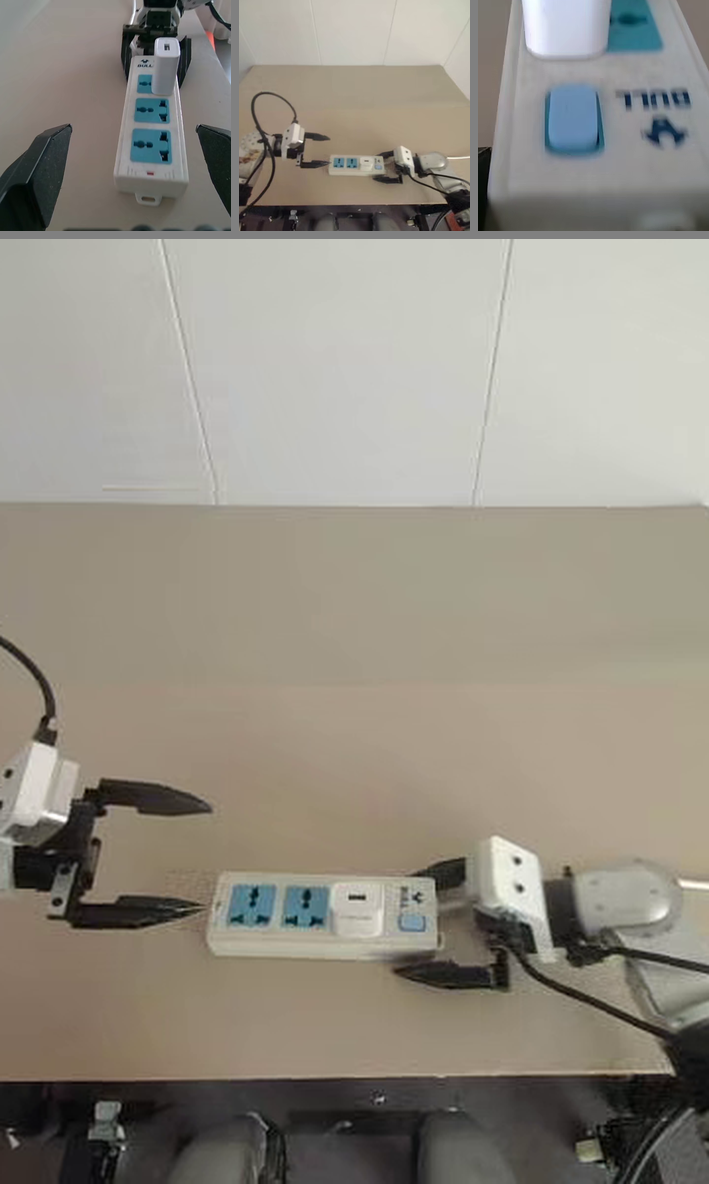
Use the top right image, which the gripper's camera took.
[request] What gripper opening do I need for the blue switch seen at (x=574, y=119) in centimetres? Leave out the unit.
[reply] 1.4
